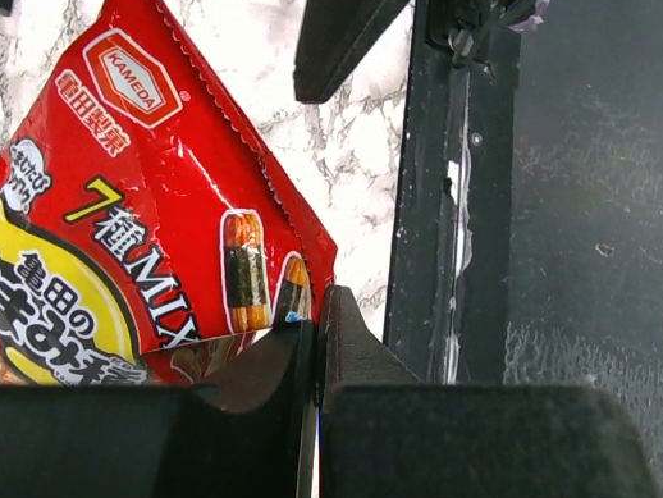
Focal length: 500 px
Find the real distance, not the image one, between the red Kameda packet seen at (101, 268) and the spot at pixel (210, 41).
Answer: 33.7 centimetres.
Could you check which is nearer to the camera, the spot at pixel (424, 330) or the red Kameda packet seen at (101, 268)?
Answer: The red Kameda packet seen at (101, 268).
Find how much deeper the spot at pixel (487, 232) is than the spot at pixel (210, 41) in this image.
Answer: 8.2 centimetres.
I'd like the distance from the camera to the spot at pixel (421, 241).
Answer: 44.3 centimetres.
